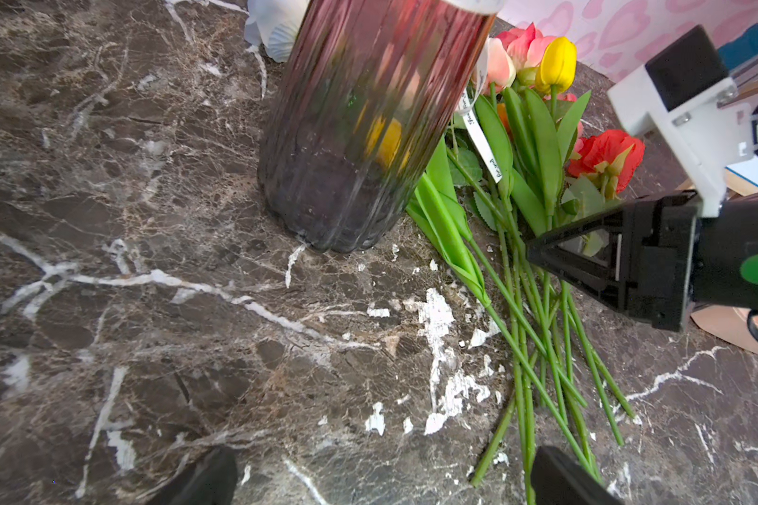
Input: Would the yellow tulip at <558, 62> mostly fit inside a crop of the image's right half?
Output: yes
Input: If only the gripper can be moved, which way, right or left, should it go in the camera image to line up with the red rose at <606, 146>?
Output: right
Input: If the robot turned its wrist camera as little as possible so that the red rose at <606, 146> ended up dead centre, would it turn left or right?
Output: right
